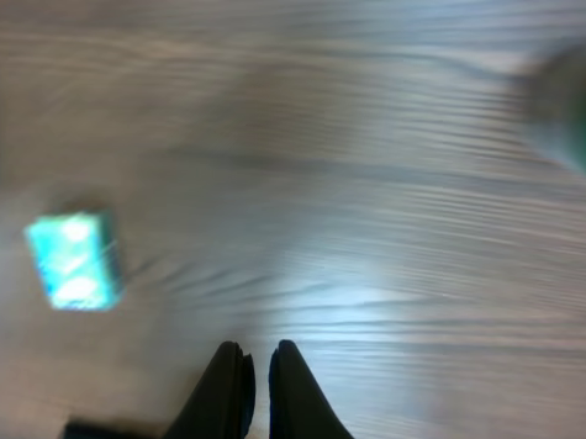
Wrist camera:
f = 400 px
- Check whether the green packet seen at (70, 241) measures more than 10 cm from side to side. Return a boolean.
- False
